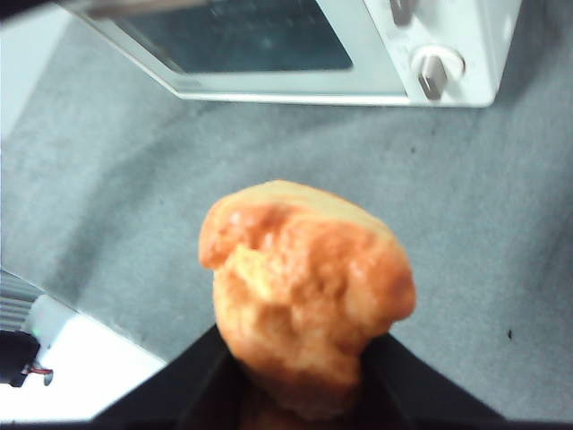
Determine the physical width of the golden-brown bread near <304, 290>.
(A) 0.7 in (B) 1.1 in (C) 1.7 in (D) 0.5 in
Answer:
C
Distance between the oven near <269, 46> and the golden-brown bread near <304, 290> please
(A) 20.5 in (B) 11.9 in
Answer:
B
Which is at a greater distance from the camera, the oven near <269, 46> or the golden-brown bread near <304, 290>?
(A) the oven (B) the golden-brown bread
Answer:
A
